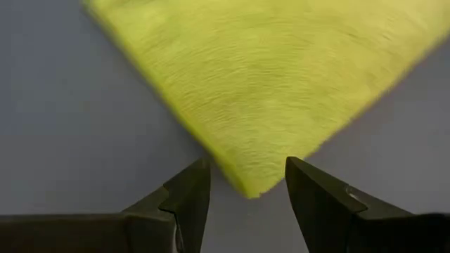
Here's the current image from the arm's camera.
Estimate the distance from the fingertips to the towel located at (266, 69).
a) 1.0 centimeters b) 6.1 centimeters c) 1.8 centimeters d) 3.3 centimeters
b

